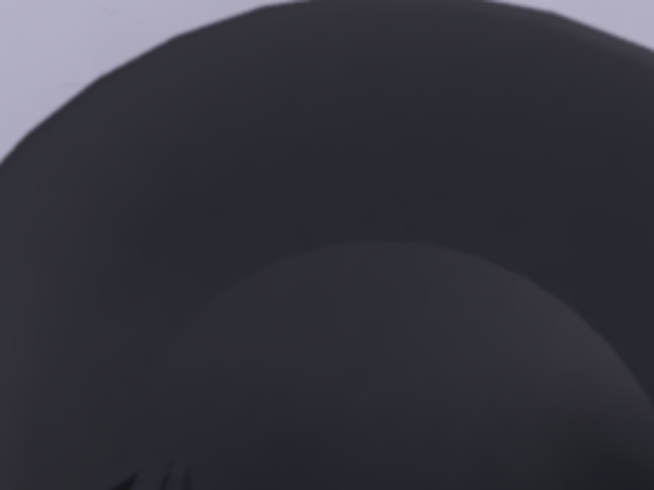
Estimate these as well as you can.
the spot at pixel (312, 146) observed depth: 0.176 metres
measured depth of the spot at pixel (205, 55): 0.170 metres
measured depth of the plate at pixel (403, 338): 0.178 metres
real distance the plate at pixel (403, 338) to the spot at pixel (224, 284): 0.036 metres
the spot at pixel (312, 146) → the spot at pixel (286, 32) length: 0.022 metres
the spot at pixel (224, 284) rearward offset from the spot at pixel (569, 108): 0.028 metres
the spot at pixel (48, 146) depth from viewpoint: 0.175 metres
